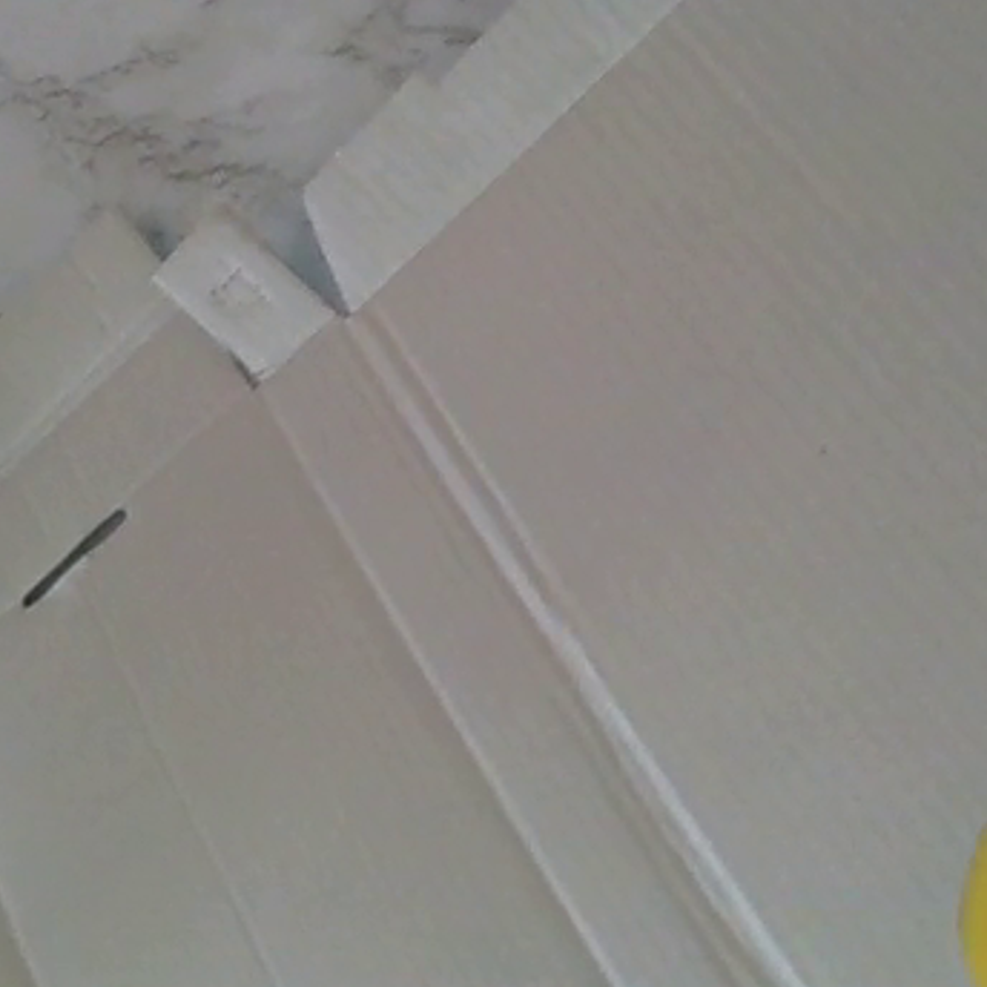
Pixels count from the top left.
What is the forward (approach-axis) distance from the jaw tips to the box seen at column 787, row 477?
0.10 m from the fingertips.
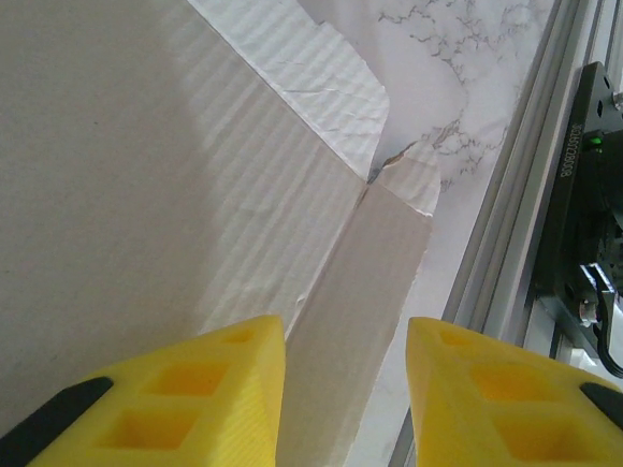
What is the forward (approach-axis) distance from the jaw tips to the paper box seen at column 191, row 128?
0.03 m from the fingertips.
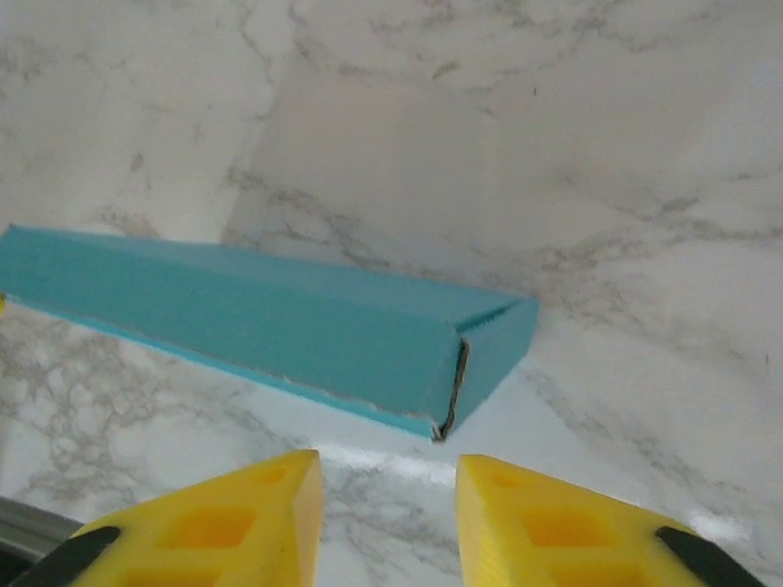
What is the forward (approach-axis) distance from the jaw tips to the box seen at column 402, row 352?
0.04 m from the fingertips.
